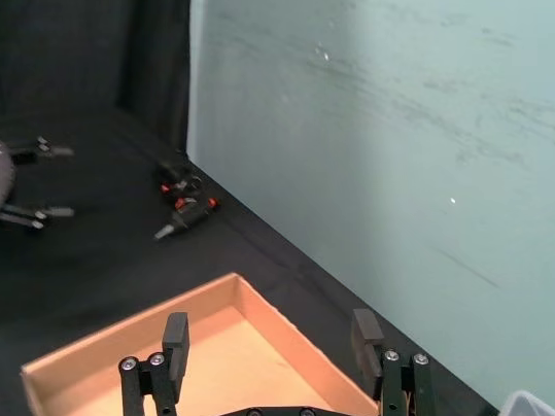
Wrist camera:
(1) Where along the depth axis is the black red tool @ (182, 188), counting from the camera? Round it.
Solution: 54 centimeters.
